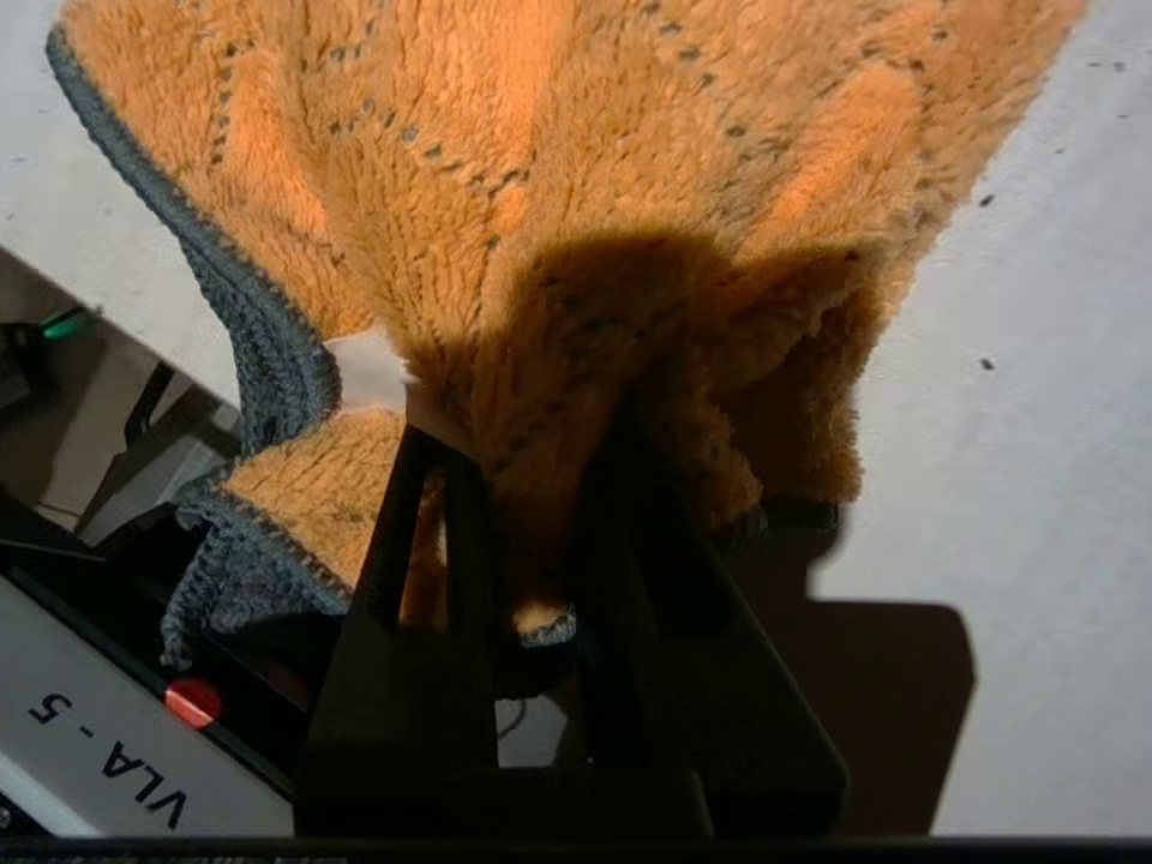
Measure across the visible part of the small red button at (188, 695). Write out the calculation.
Real span ~ 2.3 cm
Opposite edges: (171, 682), (220, 719)
Span in pixels = sqrt((220 - 171)**2 + (719 - 682)**2) = 61 px
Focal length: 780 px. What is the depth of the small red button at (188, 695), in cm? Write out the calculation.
Depth = focal length * real span / span in pixels = 780 * 2.3 / 61 = 29.4 cm
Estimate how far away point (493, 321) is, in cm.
11.0
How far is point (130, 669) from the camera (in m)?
0.281
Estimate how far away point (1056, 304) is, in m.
0.120
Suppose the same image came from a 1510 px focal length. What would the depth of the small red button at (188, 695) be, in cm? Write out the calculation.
Depth = focal length * real span / span in pixels = 1510 * 2.3 / 61 = 56.9 cm
